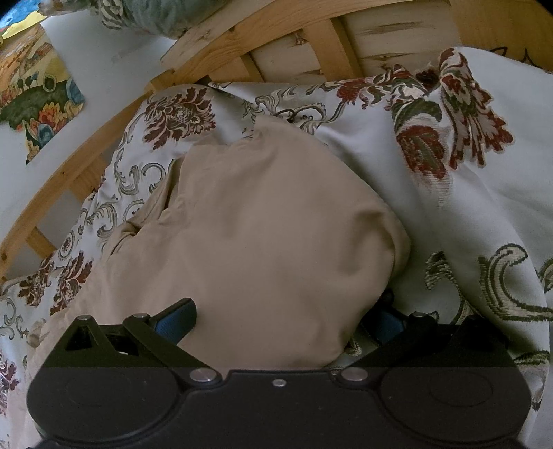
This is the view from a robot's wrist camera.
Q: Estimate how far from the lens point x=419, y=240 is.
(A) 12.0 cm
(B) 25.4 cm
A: (A)
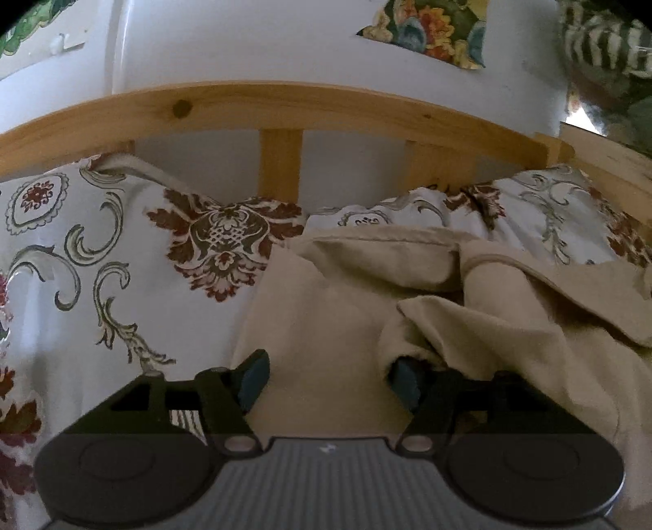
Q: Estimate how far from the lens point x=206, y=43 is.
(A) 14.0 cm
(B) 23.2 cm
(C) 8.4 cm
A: (B)
